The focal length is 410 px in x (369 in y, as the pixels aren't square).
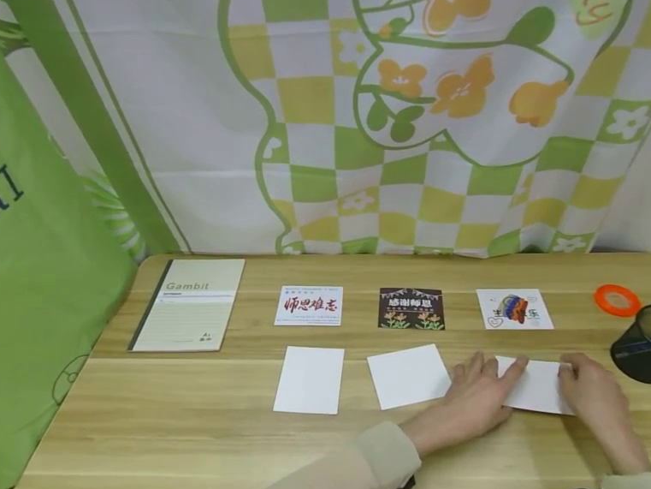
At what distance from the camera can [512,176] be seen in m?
0.589

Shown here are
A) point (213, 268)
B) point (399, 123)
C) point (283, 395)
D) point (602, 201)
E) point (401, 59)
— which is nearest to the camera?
point (401, 59)

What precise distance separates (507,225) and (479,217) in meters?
0.099

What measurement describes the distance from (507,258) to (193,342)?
0.586m

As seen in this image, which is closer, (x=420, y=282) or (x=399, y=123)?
(x=399, y=123)

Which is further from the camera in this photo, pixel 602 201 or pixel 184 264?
pixel 184 264

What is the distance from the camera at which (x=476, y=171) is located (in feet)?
1.952

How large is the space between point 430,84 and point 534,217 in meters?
0.377

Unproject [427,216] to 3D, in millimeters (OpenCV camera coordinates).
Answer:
(175, -52, 692)

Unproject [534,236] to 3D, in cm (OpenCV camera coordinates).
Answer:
(39.6, -1.7, 74.9)

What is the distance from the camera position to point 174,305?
2.425ft

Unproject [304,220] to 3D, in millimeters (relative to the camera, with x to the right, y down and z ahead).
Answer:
(-35, -46, 712)

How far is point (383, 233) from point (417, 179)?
0.464 ft

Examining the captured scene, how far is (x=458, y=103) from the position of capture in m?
0.530

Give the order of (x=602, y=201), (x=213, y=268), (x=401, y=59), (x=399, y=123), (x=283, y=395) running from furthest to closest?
(x=213, y=268) → (x=602, y=201) → (x=283, y=395) → (x=399, y=123) → (x=401, y=59)

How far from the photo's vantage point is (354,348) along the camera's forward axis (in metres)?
0.648

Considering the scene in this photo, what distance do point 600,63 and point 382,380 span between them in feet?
1.818

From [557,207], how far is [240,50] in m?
0.570

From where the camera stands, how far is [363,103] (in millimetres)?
533

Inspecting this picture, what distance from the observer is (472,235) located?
0.701 metres

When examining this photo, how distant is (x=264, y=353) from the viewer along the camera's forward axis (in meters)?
0.658

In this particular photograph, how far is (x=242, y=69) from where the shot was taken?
1.710 feet

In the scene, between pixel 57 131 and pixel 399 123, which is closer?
pixel 399 123
